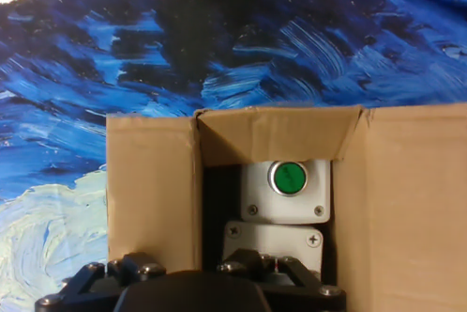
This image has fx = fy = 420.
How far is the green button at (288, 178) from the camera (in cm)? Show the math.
Real size ≈ 2.5 cm
Edges: (273, 178), (306, 178)
Size in the image = 306 − 273 = 33 px
Depth = focal length × real size ÷ size in the image = 420 × 2.5 ÷ 33 = 31.8 cm
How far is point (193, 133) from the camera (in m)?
0.265
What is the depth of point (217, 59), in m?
0.410
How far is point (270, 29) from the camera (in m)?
0.411
